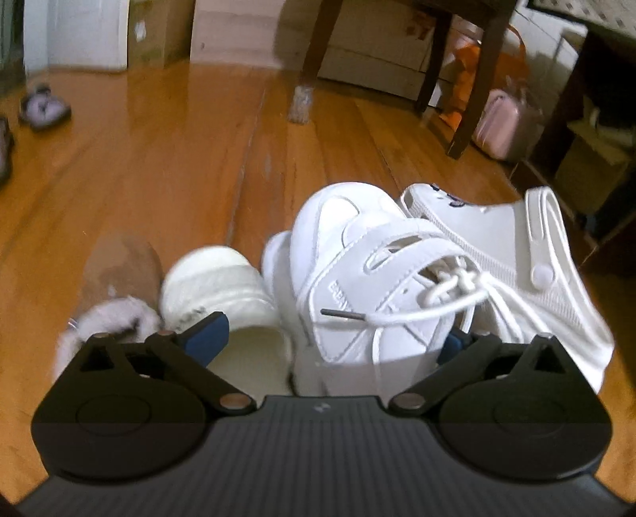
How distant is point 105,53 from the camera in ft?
2.184

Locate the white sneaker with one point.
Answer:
[358, 286]

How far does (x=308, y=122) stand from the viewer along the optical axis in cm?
62.5

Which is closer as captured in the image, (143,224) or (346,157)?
(143,224)

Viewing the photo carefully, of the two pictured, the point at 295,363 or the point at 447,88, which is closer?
the point at 295,363

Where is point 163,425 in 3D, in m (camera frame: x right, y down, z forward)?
(-0.034, 0.038, 0.048)

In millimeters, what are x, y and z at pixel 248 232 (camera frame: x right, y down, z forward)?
(-91, -20, 359)

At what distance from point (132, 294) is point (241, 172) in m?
0.297

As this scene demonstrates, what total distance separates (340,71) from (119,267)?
3.074 feet

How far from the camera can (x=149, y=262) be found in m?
0.243

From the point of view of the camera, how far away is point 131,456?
3.7 cm

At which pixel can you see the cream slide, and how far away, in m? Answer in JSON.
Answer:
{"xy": [214, 286], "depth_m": 0.218}

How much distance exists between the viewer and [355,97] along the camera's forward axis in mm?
850

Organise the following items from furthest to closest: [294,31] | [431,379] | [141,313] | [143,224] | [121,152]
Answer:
1. [294,31]
2. [121,152]
3. [143,224]
4. [141,313]
5. [431,379]

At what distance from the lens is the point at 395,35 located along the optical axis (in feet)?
2.495

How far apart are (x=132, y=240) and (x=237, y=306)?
0.147 metres

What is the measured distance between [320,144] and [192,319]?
0.459 metres

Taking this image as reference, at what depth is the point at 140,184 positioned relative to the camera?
1.221 ft

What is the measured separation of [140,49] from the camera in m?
0.695
